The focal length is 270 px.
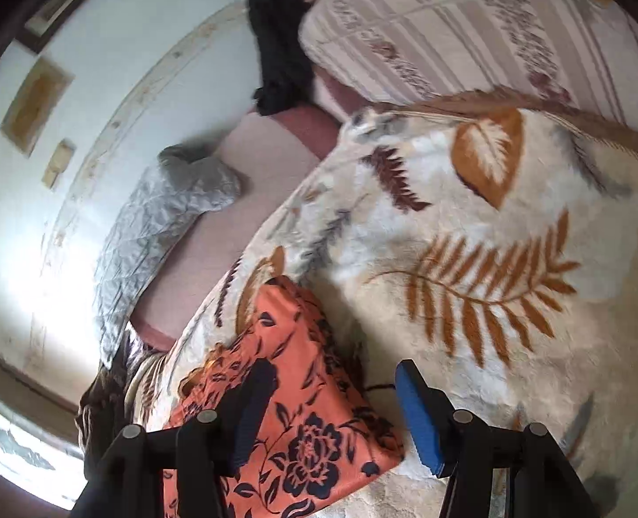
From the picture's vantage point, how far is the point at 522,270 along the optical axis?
16.5 cm

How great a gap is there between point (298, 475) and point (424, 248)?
0.770ft

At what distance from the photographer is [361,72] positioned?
0.469m

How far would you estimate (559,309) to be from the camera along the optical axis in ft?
0.413

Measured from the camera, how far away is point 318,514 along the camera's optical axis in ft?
0.495

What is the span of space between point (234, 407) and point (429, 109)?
0.539m

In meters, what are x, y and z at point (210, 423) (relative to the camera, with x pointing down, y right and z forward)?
(0.049, -0.034, 0.066)

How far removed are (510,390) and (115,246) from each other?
85.3cm

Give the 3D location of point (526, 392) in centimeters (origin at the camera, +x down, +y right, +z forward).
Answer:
(7.8, 12.8, 11.5)

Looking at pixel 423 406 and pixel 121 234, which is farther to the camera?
pixel 121 234

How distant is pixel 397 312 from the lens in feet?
0.720

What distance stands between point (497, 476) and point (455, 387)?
0.072m

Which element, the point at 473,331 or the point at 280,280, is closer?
the point at 473,331

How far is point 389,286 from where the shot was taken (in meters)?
0.237

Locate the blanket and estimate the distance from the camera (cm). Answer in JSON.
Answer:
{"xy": [480, 290], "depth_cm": 18.3}

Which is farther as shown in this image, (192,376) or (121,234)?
(121,234)

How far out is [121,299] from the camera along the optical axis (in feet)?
1.810

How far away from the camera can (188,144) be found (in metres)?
0.776
